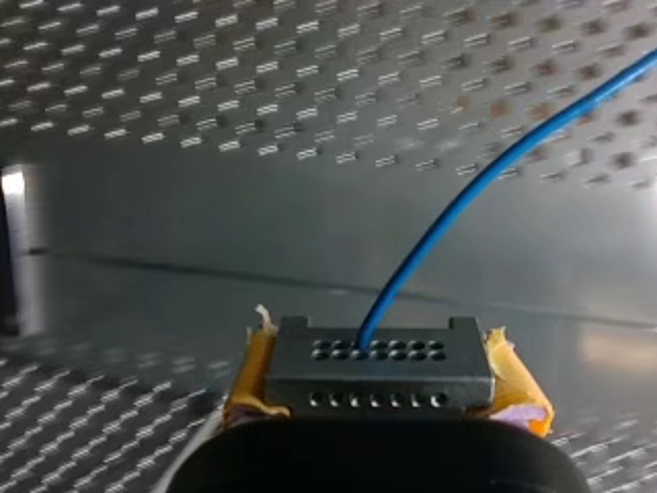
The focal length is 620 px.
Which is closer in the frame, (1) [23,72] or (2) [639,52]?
(2) [639,52]

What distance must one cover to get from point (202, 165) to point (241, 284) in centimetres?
6.5

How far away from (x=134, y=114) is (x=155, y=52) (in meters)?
0.033

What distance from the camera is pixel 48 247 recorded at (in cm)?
34.9

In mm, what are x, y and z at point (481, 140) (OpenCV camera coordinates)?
(74, -51, 297)

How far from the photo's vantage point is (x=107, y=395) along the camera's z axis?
0.362m

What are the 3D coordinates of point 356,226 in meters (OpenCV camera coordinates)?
(0.014, -0.010, 0.317)

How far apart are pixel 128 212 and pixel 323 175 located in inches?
4.21

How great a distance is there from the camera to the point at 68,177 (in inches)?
13.31

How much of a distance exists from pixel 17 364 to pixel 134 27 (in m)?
0.201

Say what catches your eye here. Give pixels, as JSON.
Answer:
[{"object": "small dark connector", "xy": [380, 364]}, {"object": "blue cable", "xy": [508, 159]}]

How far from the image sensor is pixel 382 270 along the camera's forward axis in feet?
1.047

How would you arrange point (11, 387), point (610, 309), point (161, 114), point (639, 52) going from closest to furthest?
point (639, 52) < point (610, 309) < point (161, 114) < point (11, 387)

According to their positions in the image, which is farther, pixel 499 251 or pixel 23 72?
pixel 23 72

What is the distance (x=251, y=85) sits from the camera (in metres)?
0.311

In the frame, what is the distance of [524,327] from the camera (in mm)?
312

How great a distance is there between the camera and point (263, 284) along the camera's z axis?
332 millimetres

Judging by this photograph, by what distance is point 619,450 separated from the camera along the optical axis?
0.317 metres
